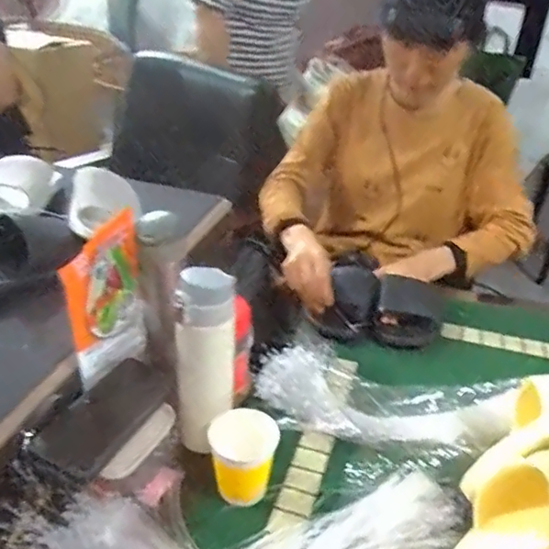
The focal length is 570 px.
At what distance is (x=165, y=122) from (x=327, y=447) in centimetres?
106.2

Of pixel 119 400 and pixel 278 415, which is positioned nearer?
pixel 119 400

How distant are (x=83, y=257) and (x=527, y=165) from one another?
235.8cm

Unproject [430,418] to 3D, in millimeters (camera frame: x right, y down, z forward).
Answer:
(193, 178, 703)

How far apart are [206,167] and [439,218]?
0.705m

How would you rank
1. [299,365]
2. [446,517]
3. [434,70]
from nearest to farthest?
[446,517] < [299,365] < [434,70]

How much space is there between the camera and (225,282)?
0.596 metres

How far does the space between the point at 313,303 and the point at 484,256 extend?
0.362 metres

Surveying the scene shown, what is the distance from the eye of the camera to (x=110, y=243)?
677mm

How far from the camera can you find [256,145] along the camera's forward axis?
154.0 centimetres

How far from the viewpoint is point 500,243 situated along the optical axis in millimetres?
1014

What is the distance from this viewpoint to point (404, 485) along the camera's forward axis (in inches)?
24.64

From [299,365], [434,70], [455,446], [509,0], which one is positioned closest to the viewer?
[455,446]

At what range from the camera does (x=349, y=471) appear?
2.092 ft

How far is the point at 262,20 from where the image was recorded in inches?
66.29

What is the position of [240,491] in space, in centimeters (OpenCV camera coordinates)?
(-3.6, 22.5, 58.7)

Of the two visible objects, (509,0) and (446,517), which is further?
(509,0)

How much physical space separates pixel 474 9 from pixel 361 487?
2.324 metres

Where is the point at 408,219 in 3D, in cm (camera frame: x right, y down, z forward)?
(25.8, -10.6, 109.4)

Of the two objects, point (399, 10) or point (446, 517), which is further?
point (399, 10)

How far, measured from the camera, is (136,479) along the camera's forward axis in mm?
621

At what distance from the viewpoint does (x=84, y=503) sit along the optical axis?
0.570m

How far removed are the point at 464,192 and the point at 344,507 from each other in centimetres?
69.6
